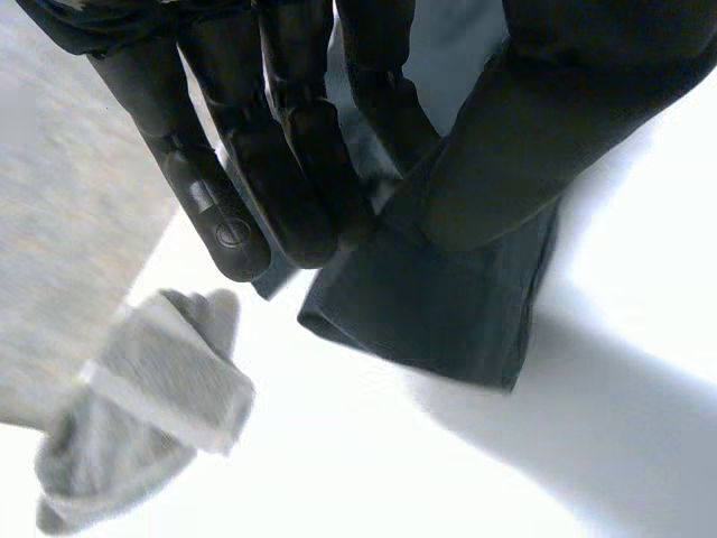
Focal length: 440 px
- Tell me the distance between pixel x=212, y=295 and pixel x=632, y=211. In centimetres, please. Tell me briefly.
- About 35.9 centimetres apart.
- Which sits in front relative to the camera, pixel x=375, y=464 or pixel x=71, y=295? Tell me briefly.
- The nearer one is pixel x=375, y=464.
- What is the direct line distance between pixel x=601, y=238 and pixel x=375, y=464 in centimetres? Tell me briefly.
- Roughly 17.4 centimetres in a straight line.
- Looking at this photo, would you say pixel x=538, y=497 is nearer to the camera than pixel x=601, y=238? True or false?
- true
- How far away from the viewer does pixel x=227, y=369 sit in centimetres? Tell me briefly.
- Pixel x=227, y=369 sits about 37.6 centimetres away.
- Find the distance between pixel x=632, y=211 and the camera. In centimetres, please. Tell me briefly.
- Looks like 22.9 centimetres.
- Pixel x=538, y=497 from pixel x=71, y=295, distance in centimetres? Tell me briefly.
- Around 70.6 centimetres, point to point.
- What's the range from the camera to pixel x=212, y=295 in centimetres? Tell me briefly.
- Somewhere near 43.5 centimetres.
